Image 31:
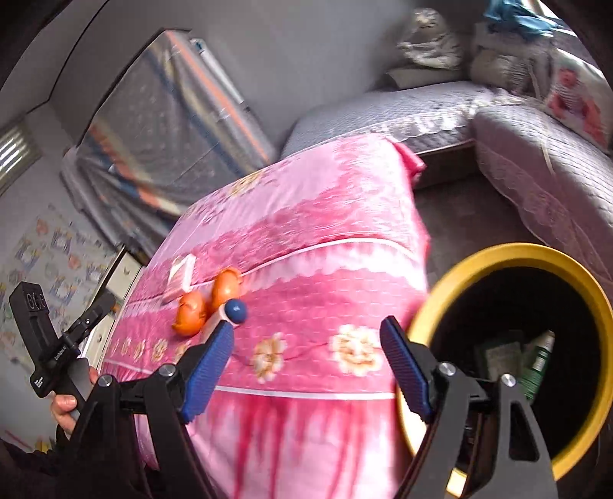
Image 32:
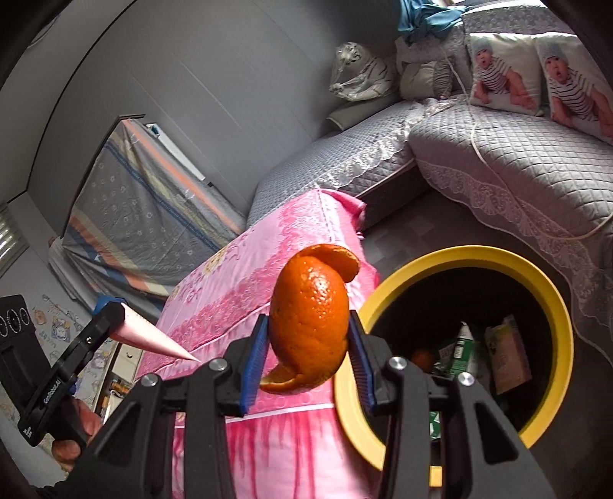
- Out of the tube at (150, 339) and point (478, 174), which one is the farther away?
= point (478, 174)
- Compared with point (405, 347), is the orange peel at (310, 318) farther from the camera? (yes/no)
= No.
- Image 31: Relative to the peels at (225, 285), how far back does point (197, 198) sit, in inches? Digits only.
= 53.0
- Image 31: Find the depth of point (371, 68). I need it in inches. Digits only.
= 51.9
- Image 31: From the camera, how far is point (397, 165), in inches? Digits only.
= 18.9
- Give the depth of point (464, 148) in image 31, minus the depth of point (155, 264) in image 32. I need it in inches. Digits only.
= -34.2
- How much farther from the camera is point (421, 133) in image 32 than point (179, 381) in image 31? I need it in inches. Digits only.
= 28.7
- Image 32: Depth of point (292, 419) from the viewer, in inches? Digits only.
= 8.5
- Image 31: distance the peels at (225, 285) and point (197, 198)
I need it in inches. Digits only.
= 64.3
